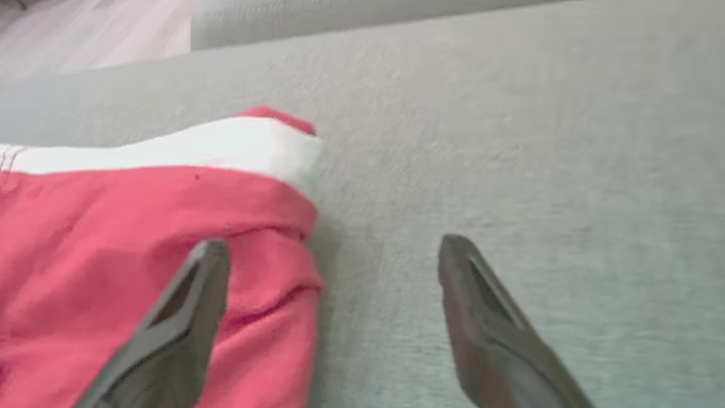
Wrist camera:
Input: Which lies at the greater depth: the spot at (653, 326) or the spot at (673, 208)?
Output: It's the spot at (673, 208).
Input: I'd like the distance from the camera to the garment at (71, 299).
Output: Close to 16.3cm.
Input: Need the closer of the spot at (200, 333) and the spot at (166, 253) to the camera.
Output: The closer one is the spot at (200, 333).
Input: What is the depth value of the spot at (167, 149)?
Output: 18.0cm or so.
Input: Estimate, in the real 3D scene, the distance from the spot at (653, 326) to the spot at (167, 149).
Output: About 16.2cm.
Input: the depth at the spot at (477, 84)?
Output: Looks like 25.5cm.
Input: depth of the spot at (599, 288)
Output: The spot at (599, 288) sits about 16.2cm away.
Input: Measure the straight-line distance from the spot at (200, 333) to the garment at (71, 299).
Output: Roughly 10.4cm.
